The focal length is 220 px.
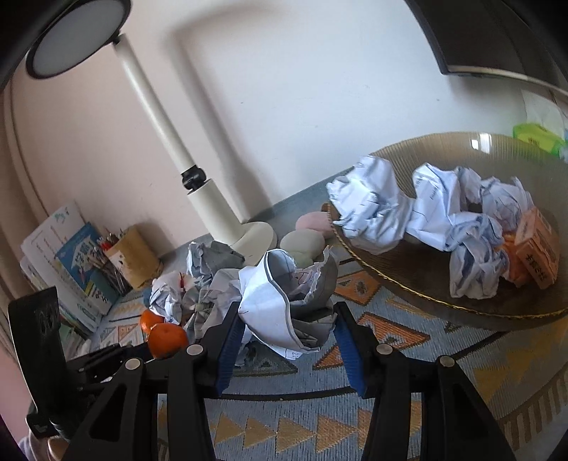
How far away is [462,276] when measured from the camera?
109 millimetres

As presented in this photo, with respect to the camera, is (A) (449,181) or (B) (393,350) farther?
(A) (449,181)

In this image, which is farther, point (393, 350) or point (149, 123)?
point (149, 123)

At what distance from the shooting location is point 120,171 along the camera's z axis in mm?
329

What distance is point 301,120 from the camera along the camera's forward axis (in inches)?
11.36

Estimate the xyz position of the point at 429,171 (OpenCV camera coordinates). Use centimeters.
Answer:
(10.9, -5.9, 13.4)

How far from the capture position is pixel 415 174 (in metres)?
0.142

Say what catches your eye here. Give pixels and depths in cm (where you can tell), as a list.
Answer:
- orange box (538, 248)
- bowl (444, 291): 13.3 cm

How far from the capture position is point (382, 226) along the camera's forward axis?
0.134 m

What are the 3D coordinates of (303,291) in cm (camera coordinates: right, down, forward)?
(0.9, 2.2, 11.2)

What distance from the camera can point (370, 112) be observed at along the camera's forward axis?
0.273 metres

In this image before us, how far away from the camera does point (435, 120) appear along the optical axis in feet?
0.825

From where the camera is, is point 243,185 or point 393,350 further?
point 243,185

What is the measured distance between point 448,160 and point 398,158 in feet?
0.241

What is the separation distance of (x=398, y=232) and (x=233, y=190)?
0.289 metres

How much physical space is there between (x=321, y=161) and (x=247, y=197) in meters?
0.137

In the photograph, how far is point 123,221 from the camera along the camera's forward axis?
39.6cm

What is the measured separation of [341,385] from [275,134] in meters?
0.325
